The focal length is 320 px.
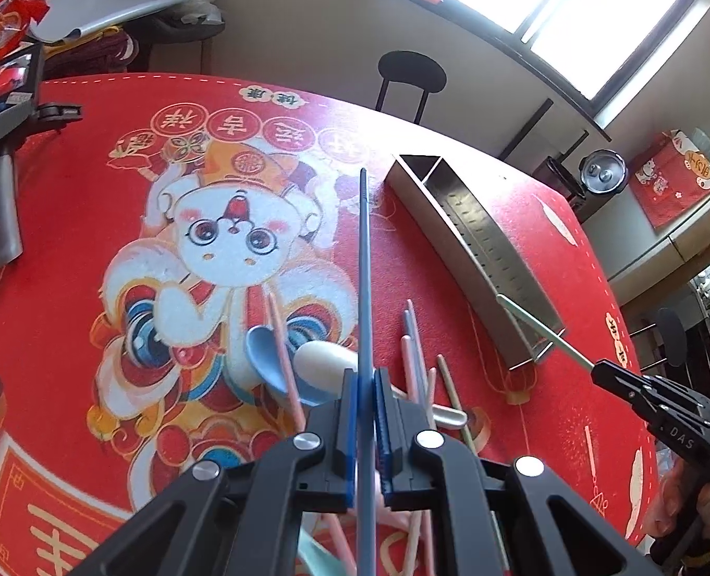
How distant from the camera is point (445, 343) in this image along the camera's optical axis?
29.5cm

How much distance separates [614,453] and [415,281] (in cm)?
41.3

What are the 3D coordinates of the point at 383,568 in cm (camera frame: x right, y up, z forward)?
(2.0, -20.5, 16.7)

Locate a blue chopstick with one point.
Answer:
[364, 258]

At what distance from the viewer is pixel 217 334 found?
0.722 ft

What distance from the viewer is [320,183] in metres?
0.343

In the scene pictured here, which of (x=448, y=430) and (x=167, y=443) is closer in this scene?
(x=167, y=443)

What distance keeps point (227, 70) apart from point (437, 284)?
3.759 feet

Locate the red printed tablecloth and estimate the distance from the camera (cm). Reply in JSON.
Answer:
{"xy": [102, 185], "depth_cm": 23.6}

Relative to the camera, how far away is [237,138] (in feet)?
1.097

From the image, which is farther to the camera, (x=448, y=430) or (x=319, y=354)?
(x=448, y=430)

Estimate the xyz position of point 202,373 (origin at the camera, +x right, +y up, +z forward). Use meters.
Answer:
(-0.107, -0.059, 0.201)

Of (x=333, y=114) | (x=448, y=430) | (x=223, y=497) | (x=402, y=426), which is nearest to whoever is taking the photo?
(x=223, y=497)

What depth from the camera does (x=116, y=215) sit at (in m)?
0.229

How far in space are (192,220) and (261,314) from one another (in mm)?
112

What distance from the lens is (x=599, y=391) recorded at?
1.183 feet

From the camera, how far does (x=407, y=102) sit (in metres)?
1.159

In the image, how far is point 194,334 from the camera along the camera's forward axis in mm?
213

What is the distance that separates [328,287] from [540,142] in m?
1.624
